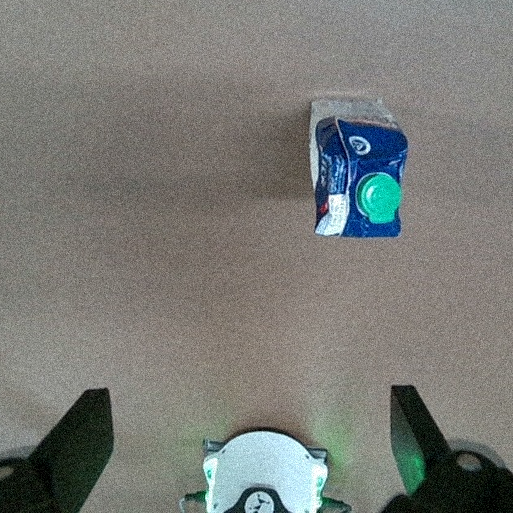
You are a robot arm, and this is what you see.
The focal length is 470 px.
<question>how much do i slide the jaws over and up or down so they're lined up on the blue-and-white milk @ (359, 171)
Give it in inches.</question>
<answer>right: 2.7 inches, then up: 2.9 inches</answer>
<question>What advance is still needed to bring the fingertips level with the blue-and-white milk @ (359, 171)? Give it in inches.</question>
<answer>roughly 7.5 inches</answer>
